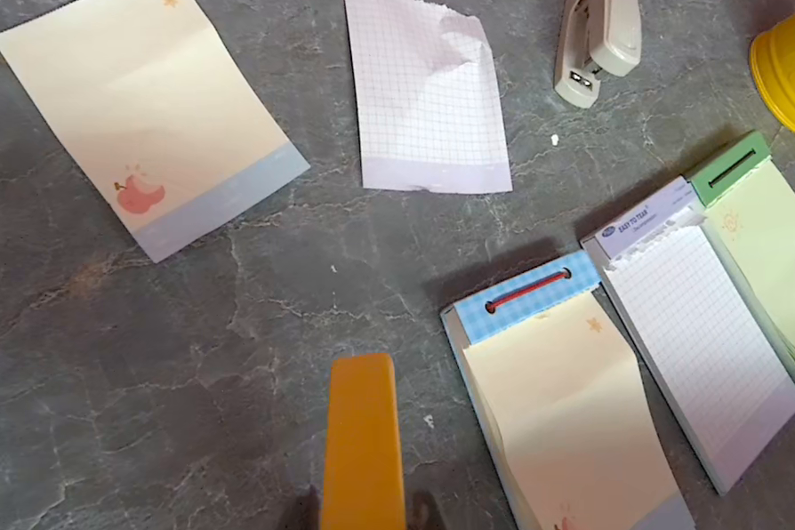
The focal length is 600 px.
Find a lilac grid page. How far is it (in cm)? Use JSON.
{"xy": [429, 102], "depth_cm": 33.8}
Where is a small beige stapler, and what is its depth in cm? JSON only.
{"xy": [600, 5], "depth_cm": 37.3}
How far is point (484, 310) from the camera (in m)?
0.290
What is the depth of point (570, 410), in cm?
29.2
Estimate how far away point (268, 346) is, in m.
0.266
